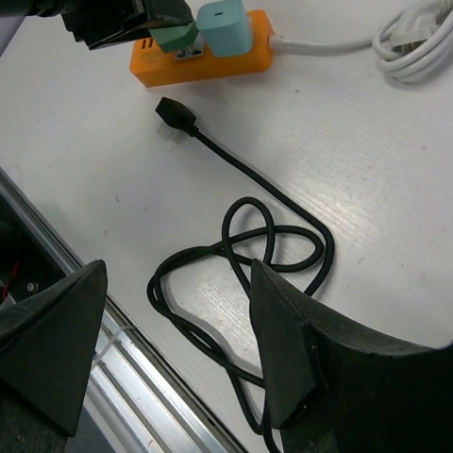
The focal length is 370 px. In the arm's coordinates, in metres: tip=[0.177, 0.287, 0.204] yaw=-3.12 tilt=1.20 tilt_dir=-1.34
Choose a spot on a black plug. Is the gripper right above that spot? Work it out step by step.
Black plug: pixel (173, 112)
Spot straight below the gripper: (294, 301)
Gap right in the image ≈ -0.100 m
Gap up in the image ≈ 0.189 m
Image right, in the arm's axes = (cos(yaw), sin(yaw)) = (cos(-3.12), sin(-3.12)) = (-1.000, -0.022)
Image up, in the arm's axes = (-sin(yaw), cos(yaw)) = (0.022, -1.000)
Move = gap right × image right + gap up × image up = -0.100 × (-1.000, -0.022) + 0.189 × (0.022, -1.000) = (0.104, -0.187) m
New position = tip + move = (0.177, 0.287) + (0.104, -0.187) = (0.281, 0.100) m
Length of the move = √(0.104² + (-0.187)²) = 0.214 m
Lined up (within 0.02 m)? 0.214 ≥ 0.02, so no
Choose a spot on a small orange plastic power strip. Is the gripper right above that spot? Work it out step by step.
Small orange plastic power strip: pixel (156, 68)
Spot straight below the gripper: (294, 301)
Gap right in the image ≈ -0.123 m
Gap up in the image ≈ 0.252 m
Image right, in the arm's axes = (cos(yaw), sin(yaw)) = (cos(-3.12), sin(-3.12)) = (-1.000, -0.022)
Image up, in the arm's axes = (-sin(yaw), cos(yaw)) = (0.022, -1.000)
Move = gap right × image right + gap up × image up = -0.123 × (-1.000, -0.022) + 0.252 × (0.022, -1.000) = (0.129, -0.249) m
New position = tip + move = (0.177, 0.287) + (0.129, -0.249) = (0.306, 0.038) m
Length of the move = √(0.129² + (-0.249)²) = 0.280 m
Lined up (within 0.02 m)? 0.280 ≥ 0.02, so no
